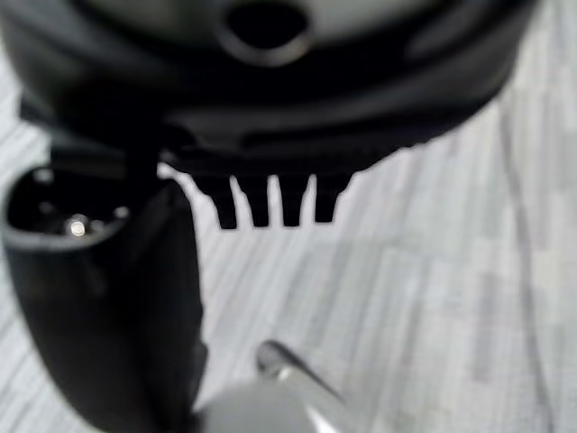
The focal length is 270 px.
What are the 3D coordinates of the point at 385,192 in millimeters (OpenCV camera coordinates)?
(249, -85, 697)

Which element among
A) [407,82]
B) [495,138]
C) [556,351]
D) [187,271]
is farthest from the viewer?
[495,138]

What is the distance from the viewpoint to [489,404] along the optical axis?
18.94 inches

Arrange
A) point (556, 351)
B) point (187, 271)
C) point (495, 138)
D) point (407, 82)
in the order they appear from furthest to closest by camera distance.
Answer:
1. point (495, 138)
2. point (556, 351)
3. point (187, 271)
4. point (407, 82)

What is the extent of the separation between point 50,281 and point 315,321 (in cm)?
56.6

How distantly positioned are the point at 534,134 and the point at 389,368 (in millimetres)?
711

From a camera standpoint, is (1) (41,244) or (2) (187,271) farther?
(2) (187,271)

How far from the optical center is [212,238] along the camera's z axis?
71.3cm

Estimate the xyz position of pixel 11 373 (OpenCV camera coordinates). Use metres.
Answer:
(-0.656, 0.349, 0.629)

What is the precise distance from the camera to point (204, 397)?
549mm

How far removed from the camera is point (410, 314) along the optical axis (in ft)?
1.847

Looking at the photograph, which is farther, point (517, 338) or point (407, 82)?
point (517, 338)

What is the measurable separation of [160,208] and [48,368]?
59 mm

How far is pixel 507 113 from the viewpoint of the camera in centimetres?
75.6

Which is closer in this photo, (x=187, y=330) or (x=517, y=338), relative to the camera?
(x=187, y=330)

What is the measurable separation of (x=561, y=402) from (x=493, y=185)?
45.7 centimetres

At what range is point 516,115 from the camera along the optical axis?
2.457 feet

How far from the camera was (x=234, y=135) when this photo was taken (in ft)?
0.190

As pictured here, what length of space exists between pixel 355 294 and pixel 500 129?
61.0 cm

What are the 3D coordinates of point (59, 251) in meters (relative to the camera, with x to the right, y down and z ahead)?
(-0.048, 0.005, 0.057)

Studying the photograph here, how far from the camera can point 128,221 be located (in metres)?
0.064

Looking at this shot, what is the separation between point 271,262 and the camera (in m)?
0.656

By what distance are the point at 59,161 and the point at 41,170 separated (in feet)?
0.043
